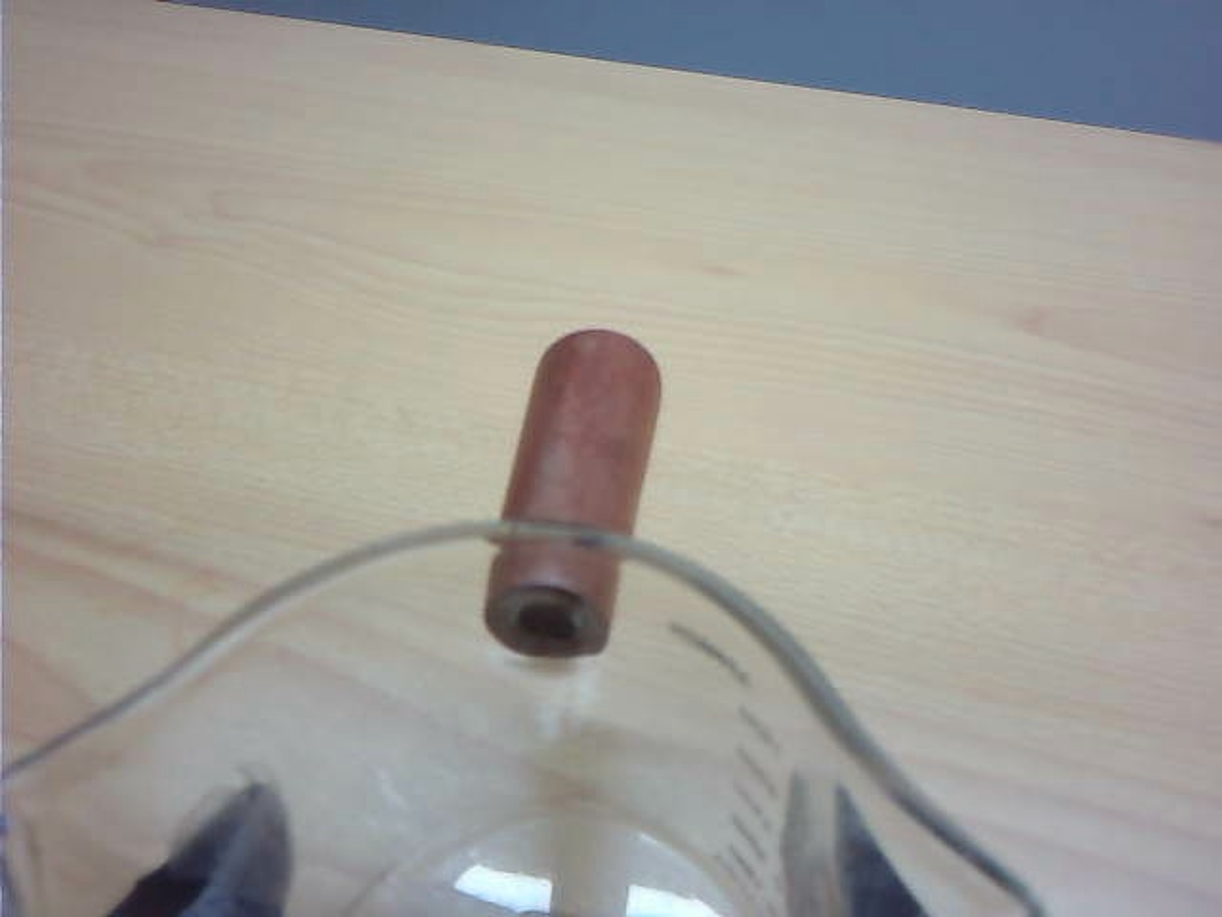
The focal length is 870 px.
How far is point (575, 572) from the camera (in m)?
0.090
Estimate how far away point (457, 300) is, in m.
0.245
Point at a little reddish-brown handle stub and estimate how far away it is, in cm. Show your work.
Position in the image: (573, 495)
Opposite edges: (510, 480), (637, 509)
Size in the image = sqrt((637 - 510)**2 + (509 - 480)**2) = 130 px
Real size ~ 1.5 cm
Depth = focal length * real size / size in the image = 870 * 1.5 / 130 = 10.0 cm
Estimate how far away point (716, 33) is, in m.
0.408
